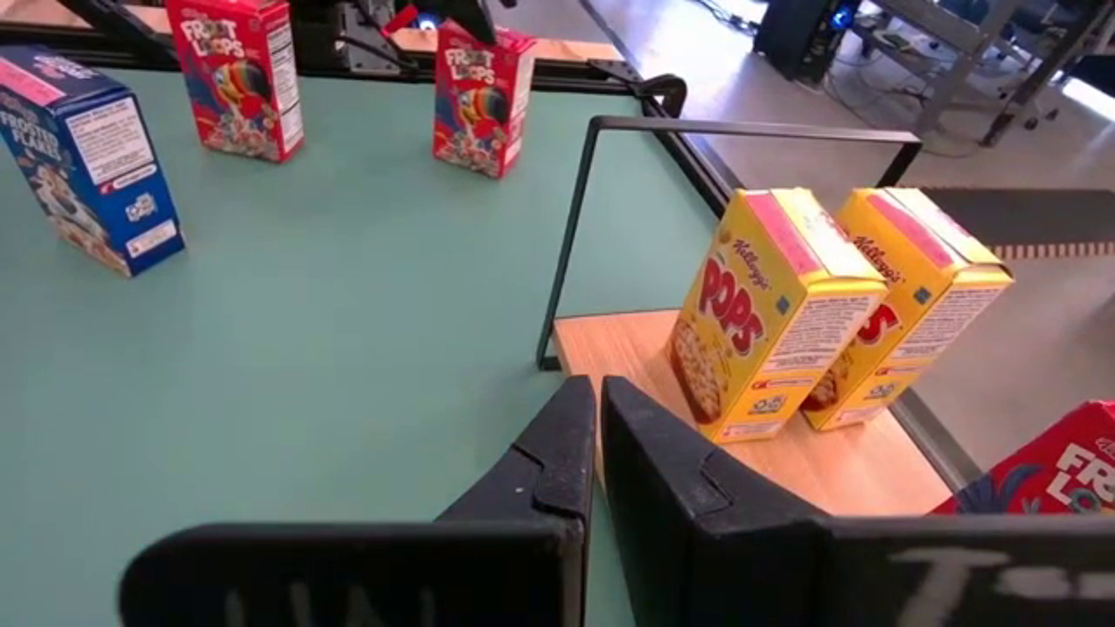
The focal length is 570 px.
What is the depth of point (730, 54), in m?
3.254
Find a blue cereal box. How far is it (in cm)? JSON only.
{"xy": [72, 121], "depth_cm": 30.0}
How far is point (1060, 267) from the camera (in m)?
2.339
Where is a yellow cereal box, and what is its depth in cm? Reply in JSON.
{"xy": [788, 289], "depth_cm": 23.8}
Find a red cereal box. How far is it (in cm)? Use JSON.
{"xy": [1054, 479], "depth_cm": 22.2}
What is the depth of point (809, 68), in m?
3.142
